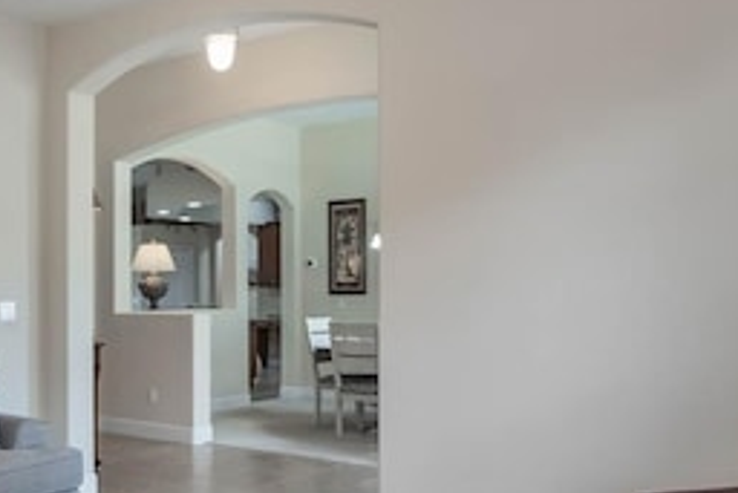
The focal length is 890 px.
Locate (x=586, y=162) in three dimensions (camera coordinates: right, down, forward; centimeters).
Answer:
(79, -31, 365)

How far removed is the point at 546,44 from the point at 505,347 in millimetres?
1206

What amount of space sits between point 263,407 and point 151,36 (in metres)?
5.24

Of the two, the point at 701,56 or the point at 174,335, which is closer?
the point at 701,56

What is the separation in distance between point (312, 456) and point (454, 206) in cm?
324

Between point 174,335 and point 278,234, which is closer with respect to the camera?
point 174,335

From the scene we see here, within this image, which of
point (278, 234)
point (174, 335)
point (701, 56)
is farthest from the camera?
point (278, 234)

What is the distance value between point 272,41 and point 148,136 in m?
1.35

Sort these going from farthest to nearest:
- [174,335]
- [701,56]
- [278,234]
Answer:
[278,234]
[174,335]
[701,56]

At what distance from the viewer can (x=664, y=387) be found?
3.48 metres

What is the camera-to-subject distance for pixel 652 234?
3.52 meters

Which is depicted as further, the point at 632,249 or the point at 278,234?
the point at 278,234

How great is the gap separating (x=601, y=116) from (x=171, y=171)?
29.3ft

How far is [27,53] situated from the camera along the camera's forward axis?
5.11 metres

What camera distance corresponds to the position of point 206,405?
7.19m

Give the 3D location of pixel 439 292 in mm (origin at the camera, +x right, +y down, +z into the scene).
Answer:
(274, 202, 3927)

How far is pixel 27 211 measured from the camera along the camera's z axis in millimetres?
5040

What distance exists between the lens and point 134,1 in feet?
15.9

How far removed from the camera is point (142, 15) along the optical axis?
4.86 metres

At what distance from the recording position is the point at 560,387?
3657 mm

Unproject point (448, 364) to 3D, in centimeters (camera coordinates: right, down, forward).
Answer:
(31, 51, 389)

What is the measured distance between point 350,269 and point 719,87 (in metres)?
7.04

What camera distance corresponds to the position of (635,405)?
11.6 ft
